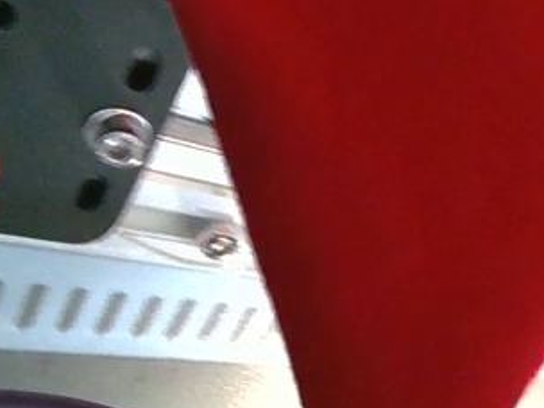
**I'd like the distance from the camera to point x=160, y=226. Measure in centimeters.**
20.0 centimetres

**Estimate the camera's range to point x=442, y=353. Measure in centimeters.**
9.0 centimetres

**Tell me how far into the scene point x=446, y=407 sits, measured from the camera. Measure in centimeters.**
8.6 centimetres

**How far apart, point to point, are point x=31, y=308 and point x=195, y=367 in centimeters?**
6.1 centimetres

**Would you say point x=378, y=271 is behind point x=160, y=2, depth-wise, from the camera's view?**
No

**Which has more distance from the camera: point x=195, y=367 or point x=31, y=308?**
Point x=195, y=367

